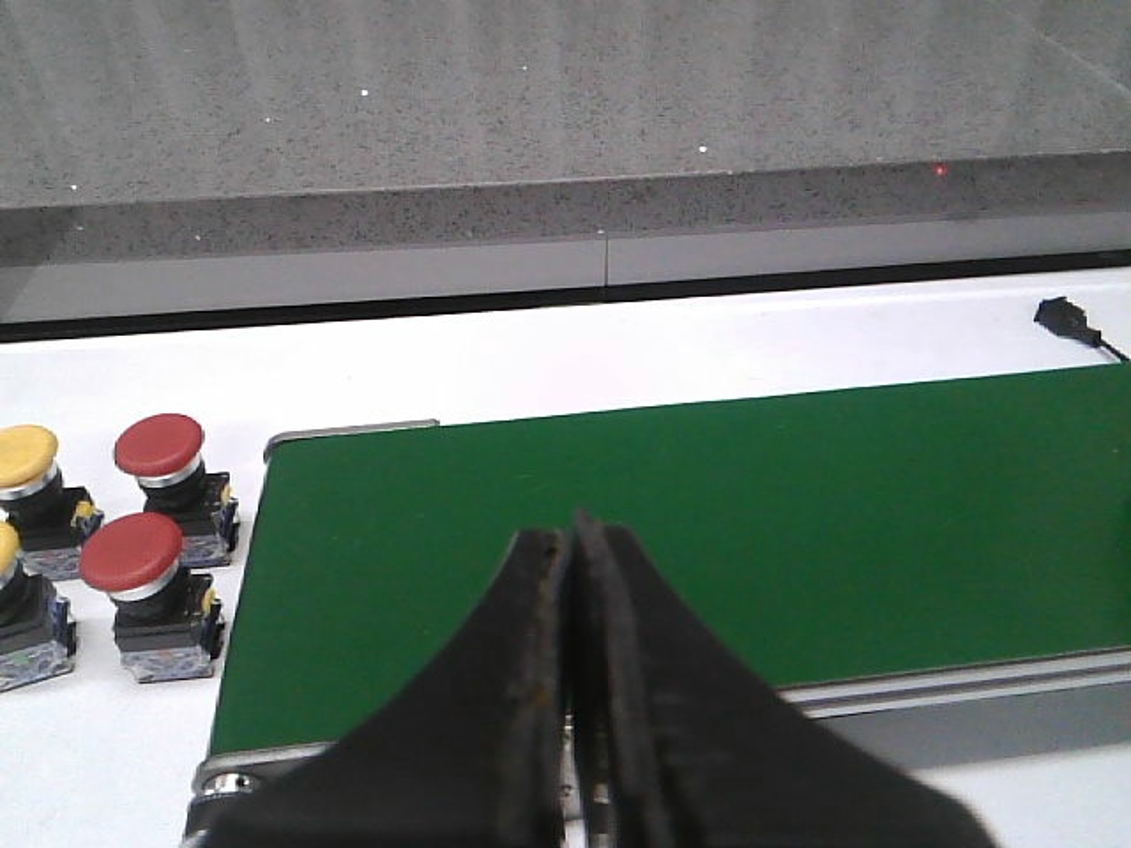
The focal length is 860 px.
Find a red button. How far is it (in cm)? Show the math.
Location: (159, 446)
Edge pixels: (115, 445), (200, 445)
Size in the image = 200 - 115 = 85 px
Actual size ≈ 3.7 cm
Depth = focal length · actual size / size in the image = 860 · 3.7 / 85 = 37.4 cm
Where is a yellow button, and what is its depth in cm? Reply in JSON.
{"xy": [29, 446], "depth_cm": 38.9}
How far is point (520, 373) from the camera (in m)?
0.54
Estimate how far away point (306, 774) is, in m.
0.06
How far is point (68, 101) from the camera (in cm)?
63.5
